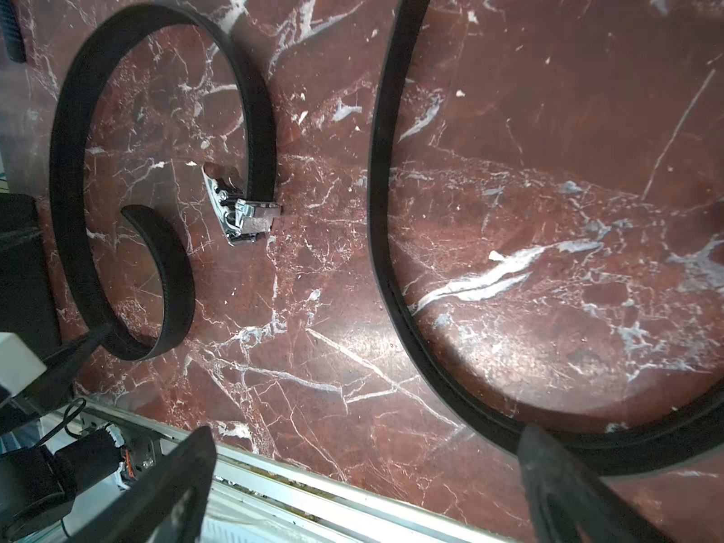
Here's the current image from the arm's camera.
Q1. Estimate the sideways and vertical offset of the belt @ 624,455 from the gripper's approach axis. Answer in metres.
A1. 0.150 to the right and 0.083 down

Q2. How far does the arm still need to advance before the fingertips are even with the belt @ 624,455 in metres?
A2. 0.052

